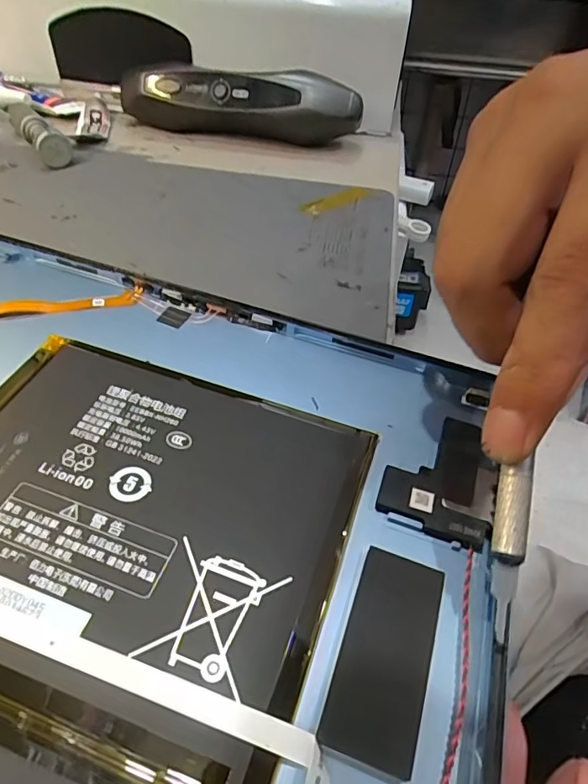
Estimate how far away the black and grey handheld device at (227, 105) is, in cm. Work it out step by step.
Edges: (120, 97), (363, 112)
Actual size ≈ 14.2 cm
Apparent size = √((363 − 120)² + (112 − 97)²) = 243 px
Focal length ≈ 510 px
Depth = focal length × actual size / apparent size = 510 × 14.2 / 243 = 29.8 cm
